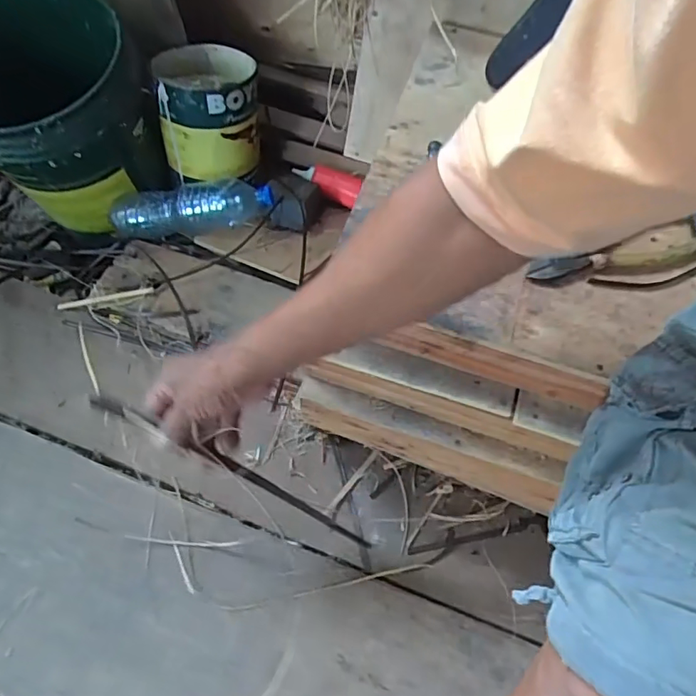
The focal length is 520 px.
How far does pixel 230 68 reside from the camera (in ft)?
2.94

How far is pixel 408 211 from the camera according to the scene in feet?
0.99

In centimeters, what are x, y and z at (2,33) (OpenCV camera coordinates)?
(-57.3, -52.1, 87.2)

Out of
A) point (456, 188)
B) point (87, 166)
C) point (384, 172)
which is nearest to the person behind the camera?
point (456, 188)

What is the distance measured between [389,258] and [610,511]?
8.86 inches

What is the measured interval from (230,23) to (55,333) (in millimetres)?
641

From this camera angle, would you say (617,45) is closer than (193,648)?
Yes

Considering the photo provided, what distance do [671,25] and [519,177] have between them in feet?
0.28

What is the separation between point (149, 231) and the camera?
88.5 cm

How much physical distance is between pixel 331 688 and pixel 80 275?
2.370 ft

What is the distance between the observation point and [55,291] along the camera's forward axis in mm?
961

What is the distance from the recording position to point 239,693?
56.3 cm

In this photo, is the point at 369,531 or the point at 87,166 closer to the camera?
the point at 369,531

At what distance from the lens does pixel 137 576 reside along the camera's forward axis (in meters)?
0.61

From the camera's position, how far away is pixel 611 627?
11.69 inches

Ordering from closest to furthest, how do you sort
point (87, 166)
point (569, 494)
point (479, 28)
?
point (569, 494), point (479, 28), point (87, 166)

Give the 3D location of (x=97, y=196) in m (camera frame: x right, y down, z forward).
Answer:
(-0.411, -0.250, 0.862)

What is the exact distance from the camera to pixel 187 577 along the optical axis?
2.014 ft

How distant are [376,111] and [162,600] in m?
0.68

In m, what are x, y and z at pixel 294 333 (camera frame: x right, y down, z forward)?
(-0.038, -0.011, 0.375)

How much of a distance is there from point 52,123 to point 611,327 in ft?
2.45

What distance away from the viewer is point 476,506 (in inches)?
26.90
